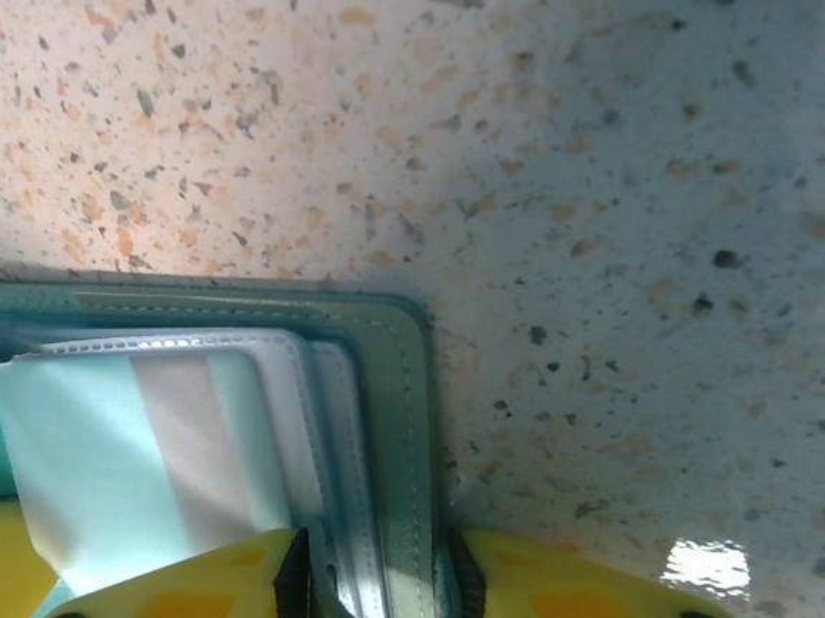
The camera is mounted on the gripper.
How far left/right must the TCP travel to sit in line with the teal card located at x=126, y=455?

4.1 cm left

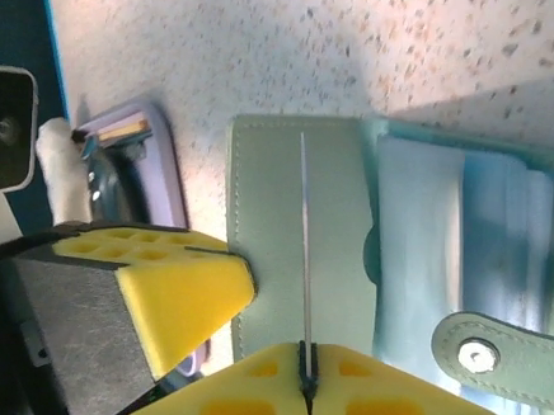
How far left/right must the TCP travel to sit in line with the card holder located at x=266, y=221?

1.4 cm left

